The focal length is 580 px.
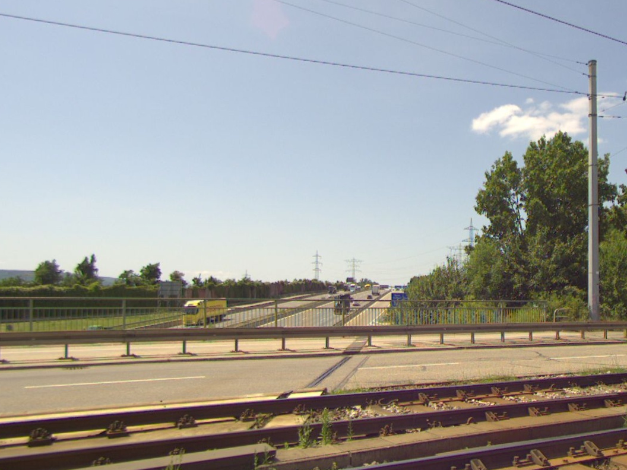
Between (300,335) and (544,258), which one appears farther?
(544,258)

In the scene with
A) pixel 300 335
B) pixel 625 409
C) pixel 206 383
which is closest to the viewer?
pixel 625 409

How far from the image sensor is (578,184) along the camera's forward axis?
30.0 meters

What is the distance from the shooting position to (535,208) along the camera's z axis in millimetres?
31476

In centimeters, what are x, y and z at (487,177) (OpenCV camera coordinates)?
(1025, -328, 3376)

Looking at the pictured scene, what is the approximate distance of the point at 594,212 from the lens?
26843 mm

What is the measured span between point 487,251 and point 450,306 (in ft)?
20.0

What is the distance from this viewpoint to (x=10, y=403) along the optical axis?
897 centimetres

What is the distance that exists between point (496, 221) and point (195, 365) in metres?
23.5

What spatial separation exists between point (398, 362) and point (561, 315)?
14436 mm

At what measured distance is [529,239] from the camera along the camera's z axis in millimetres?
31144

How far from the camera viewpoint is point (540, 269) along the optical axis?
1101 inches

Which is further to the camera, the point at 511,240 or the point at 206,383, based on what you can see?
the point at 511,240

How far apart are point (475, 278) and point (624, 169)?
14.8m

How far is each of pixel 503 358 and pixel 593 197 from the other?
15730 millimetres

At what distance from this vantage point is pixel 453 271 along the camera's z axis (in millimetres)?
30971

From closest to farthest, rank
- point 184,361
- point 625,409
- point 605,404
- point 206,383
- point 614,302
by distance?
point 625,409, point 605,404, point 206,383, point 184,361, point 614,302

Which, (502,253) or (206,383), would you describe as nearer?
(206,383)

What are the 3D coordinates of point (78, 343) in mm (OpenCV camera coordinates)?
(-5417, 2471, 14526)

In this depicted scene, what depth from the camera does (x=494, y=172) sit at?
110 ft

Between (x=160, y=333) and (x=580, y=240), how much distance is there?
23.4 metres

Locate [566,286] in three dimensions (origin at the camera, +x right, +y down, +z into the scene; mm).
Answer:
(12617, 2400, 27578)

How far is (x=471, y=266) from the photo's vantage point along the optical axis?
3046cm
